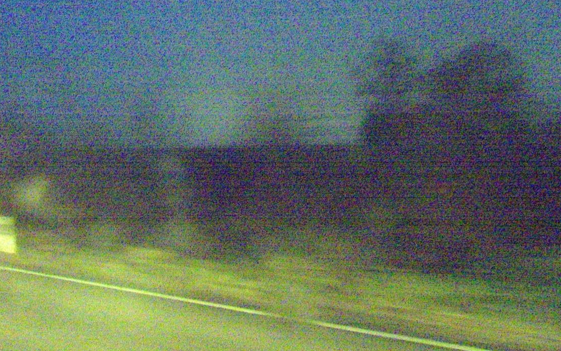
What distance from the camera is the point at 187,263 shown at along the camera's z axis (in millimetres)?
10585

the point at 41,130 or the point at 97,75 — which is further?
the point at 41,130

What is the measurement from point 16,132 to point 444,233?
17.1 m

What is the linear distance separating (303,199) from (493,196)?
11.1ft

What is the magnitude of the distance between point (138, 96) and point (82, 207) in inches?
174

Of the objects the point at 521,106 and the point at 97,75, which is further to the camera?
the point at 521,106

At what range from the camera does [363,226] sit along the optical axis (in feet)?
32.4

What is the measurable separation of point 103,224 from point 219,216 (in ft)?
16.1

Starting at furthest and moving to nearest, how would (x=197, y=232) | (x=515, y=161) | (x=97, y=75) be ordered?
1. (x=197, y=232)
2. (x=515, y=161)
3. (x=97, y=75)

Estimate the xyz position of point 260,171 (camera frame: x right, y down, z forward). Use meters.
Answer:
(-0.45, -0.08, 11.17)

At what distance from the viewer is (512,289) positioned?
7.40 meters

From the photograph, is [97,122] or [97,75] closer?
[97,75]

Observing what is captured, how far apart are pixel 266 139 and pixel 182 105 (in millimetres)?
4036

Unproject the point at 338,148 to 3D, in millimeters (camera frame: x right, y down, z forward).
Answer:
(1110, -513, 10331)

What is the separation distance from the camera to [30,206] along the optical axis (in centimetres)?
1748

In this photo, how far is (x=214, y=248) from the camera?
11.4 metres

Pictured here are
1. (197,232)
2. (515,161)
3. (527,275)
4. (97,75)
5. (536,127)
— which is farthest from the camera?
(197,232)

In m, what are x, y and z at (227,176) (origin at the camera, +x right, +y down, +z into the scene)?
(-1.30, 0.01, 12.20)

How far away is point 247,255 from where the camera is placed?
34.3 ft

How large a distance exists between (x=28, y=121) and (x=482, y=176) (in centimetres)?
1605

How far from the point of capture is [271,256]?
10.1m

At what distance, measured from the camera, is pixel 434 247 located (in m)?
8.96

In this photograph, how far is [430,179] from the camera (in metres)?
10.4
